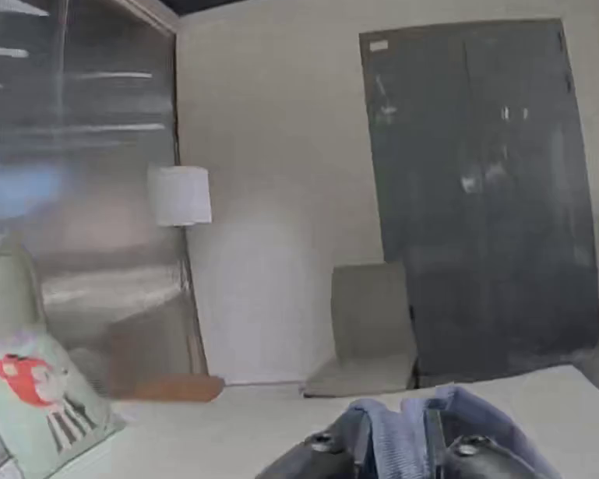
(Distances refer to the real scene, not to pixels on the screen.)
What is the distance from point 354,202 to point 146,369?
5.376ft

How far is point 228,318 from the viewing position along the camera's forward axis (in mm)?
3090

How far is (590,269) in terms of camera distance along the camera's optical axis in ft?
8.193

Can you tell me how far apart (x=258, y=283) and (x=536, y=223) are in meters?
1.902

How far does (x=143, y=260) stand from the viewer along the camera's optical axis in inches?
102.04

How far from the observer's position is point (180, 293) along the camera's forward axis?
291.9 cm

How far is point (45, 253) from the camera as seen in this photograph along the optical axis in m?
1.816

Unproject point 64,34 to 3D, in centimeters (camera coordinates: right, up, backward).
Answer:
(-128.1, 101.4, -198.5)

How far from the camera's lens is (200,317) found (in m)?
3.150

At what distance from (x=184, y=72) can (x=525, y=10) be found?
98.39 inches

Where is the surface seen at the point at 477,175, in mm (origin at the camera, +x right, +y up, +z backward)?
(1136, 415, -2658)

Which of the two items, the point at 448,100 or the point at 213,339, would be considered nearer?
the point at 448,100

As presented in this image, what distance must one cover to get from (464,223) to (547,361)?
1113mm

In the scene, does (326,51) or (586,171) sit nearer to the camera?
(586,171)

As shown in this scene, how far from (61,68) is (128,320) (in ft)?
4.434

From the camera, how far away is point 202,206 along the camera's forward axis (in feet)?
7.843

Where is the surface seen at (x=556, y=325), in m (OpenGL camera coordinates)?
(1.693, -0.600, -2.575)

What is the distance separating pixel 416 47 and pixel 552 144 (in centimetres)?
113.2

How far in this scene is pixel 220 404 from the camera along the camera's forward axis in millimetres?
1447

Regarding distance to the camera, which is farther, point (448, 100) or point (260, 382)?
point (260, 382)

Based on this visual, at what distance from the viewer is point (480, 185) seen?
2.657 m
